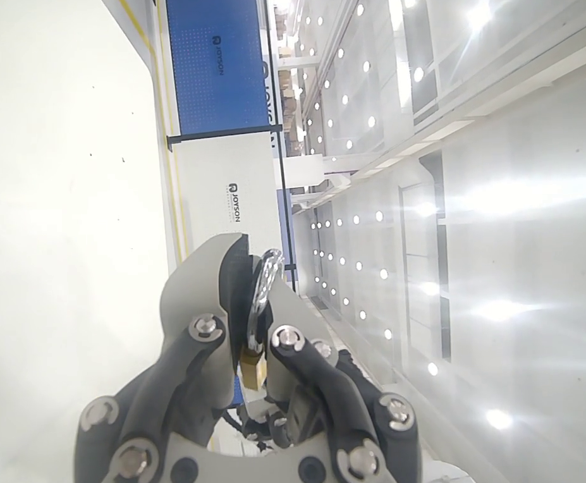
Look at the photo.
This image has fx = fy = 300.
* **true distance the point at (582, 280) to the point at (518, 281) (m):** 0.77
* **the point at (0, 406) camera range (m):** 0.19
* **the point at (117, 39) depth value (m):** 0.48
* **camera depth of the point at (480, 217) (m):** 4.89
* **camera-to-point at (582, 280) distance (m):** 3.55
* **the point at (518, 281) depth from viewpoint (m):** 4.28
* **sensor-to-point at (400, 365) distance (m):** 6.61
